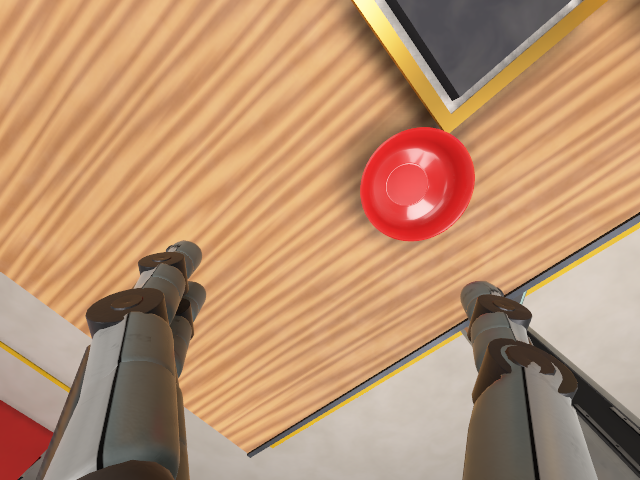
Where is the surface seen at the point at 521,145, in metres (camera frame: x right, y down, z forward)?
(0.252, -0.118, 0.305)

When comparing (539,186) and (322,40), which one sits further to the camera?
(539,186)

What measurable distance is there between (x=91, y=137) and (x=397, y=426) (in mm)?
2089

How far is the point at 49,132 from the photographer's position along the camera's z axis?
325 mm

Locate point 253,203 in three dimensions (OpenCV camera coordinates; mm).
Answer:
(-94, -51, 343)

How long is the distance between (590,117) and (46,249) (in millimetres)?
773

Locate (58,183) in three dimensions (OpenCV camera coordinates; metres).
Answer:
(-0.372, -0.080, 0.346)

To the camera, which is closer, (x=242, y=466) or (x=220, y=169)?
(x=220, y=169)

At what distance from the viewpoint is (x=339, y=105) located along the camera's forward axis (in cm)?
30.0

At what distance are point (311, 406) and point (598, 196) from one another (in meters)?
0.55

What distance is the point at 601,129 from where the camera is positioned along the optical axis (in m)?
0.29

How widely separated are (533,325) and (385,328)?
147.8 cm

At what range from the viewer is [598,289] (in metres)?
1.27

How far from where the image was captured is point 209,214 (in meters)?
0.35

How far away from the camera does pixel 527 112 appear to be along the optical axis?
0.962ft

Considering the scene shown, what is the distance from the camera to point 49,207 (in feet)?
1.18

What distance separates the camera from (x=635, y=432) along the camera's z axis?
1.690 feet

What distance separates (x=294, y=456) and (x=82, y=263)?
2095mm

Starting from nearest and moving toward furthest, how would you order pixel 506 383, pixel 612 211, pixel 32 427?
pixel 506 383, pixel 612 211, pixel 32 427

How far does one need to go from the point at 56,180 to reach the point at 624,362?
8.211 feet

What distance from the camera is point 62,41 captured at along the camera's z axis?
0.956ft

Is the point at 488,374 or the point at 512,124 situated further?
the point at 512,124

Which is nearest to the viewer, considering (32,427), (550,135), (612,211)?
(550,135)
